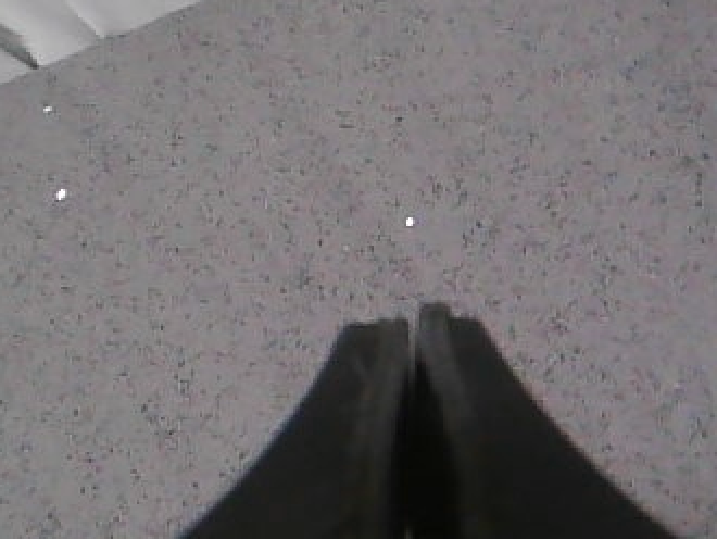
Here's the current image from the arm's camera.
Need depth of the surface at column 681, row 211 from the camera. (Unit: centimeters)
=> 46 cm
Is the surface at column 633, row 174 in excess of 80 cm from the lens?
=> no
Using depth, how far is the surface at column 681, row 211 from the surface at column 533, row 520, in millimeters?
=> 407 mm
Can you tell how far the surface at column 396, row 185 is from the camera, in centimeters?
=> 54 cm
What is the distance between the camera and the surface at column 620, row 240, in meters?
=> 0.47 m
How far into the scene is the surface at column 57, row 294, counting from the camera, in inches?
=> 24 in
